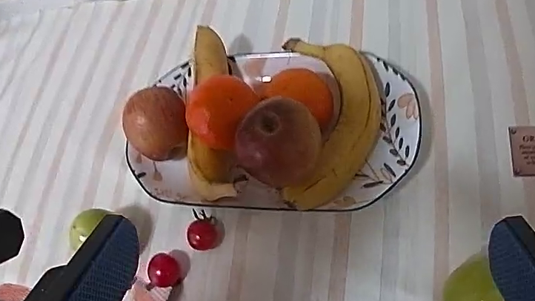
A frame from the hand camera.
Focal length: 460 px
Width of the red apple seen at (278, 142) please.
Just about 6.3 centimeters.

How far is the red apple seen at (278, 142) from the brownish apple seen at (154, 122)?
They're about 13.2 centimeters apart.

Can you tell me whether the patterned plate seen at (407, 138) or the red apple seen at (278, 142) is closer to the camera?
The red apple is the nearer one.

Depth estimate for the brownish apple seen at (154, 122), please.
Approximately 38.4 centimeters.

